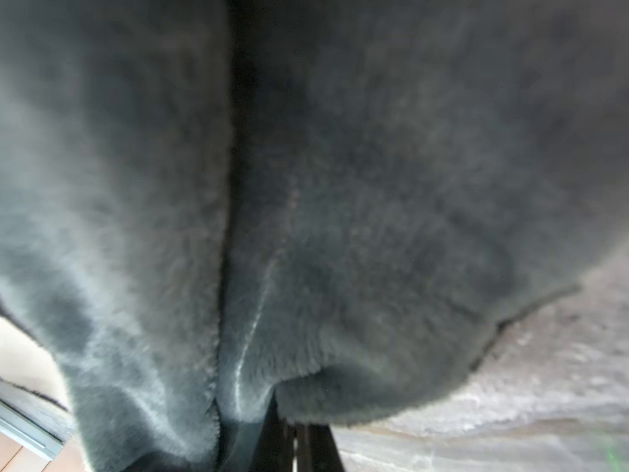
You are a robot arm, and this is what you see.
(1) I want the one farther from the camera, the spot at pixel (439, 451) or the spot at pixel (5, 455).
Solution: The spot at pixel (5, 455)
